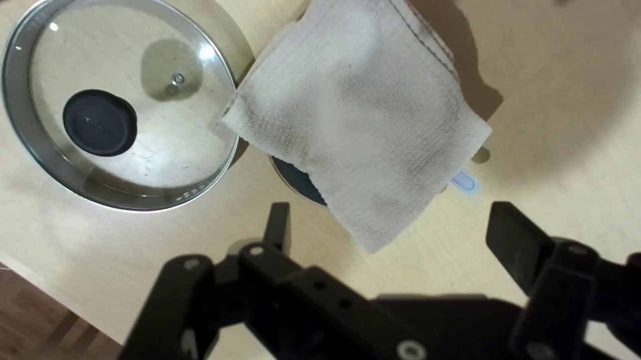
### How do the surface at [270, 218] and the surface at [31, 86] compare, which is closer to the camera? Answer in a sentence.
I'd say the surface at [270, 218].

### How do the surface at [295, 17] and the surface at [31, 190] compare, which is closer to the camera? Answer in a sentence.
I'd say the surface at [295, 17].

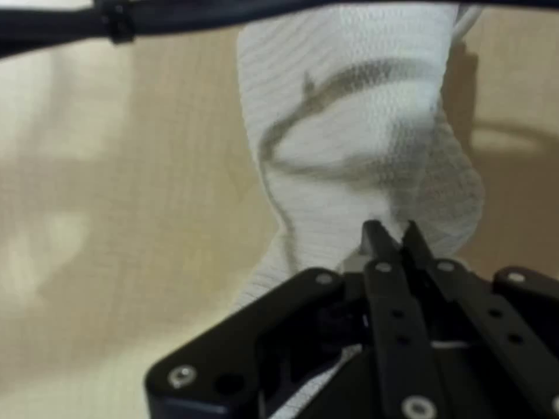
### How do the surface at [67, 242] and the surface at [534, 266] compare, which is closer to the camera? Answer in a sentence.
I'd say the surface at [67, 242].

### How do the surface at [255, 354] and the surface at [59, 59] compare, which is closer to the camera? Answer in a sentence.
I'd say the surface at [255, 354].

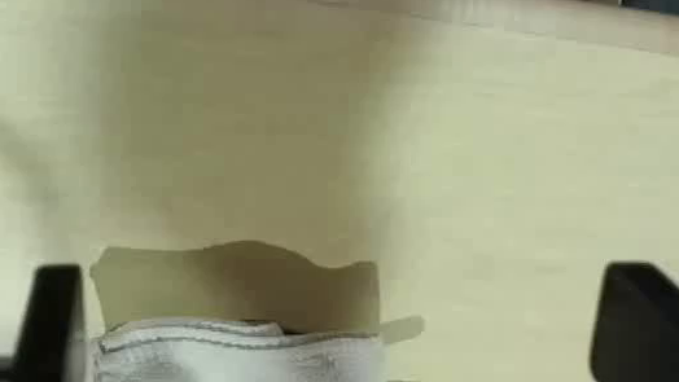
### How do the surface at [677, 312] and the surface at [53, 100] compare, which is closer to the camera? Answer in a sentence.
I'd say the surface at [677, 312].

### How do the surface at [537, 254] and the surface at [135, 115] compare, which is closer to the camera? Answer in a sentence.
I'd say the surface at [135, 115].

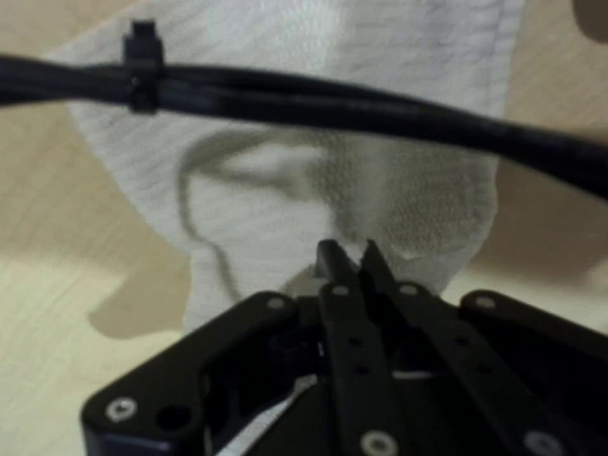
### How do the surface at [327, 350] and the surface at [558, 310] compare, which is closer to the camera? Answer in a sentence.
I'd say the surface at [327, 350].

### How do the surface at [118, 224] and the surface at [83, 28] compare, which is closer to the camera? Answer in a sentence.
I'd say the surface at [83, 28].

